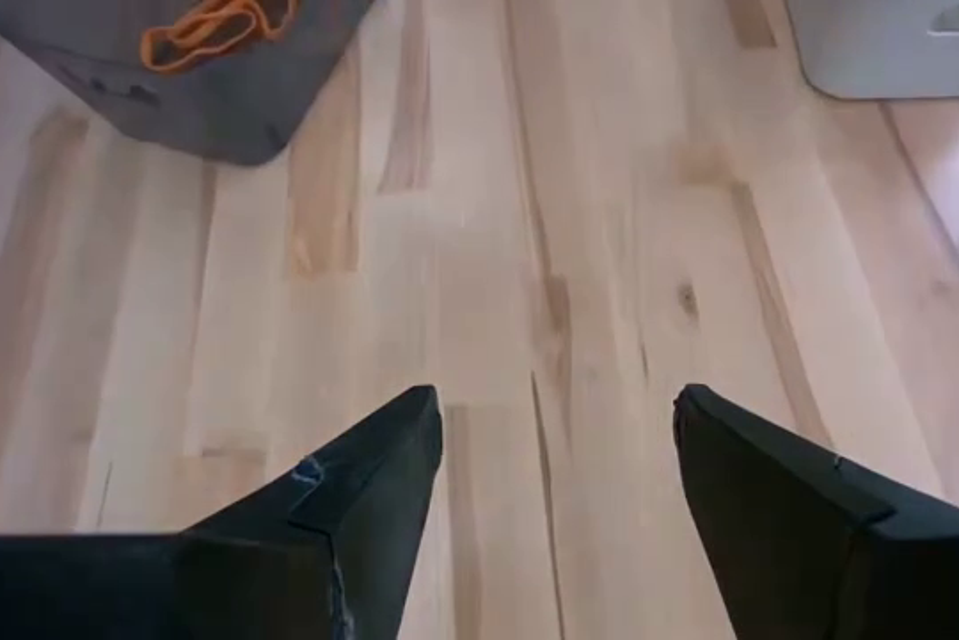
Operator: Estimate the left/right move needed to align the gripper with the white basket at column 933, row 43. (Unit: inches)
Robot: 8.2 inches right
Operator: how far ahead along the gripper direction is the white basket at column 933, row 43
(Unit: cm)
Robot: 23.0 centimeters
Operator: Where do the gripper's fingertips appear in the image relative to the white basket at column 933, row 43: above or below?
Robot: below
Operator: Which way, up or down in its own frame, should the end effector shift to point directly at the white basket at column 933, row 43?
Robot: up
